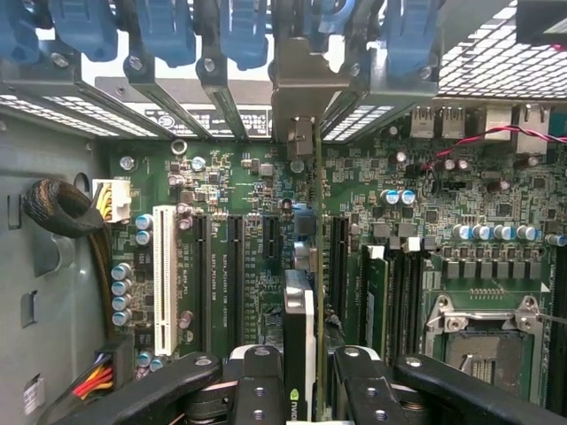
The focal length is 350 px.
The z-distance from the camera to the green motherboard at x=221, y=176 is 8in.
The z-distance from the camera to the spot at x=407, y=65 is 4in.
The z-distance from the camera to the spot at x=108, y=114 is 5in.
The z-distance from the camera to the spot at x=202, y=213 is 8in.
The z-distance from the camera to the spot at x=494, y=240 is 8in.
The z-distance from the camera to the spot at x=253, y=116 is 8in.
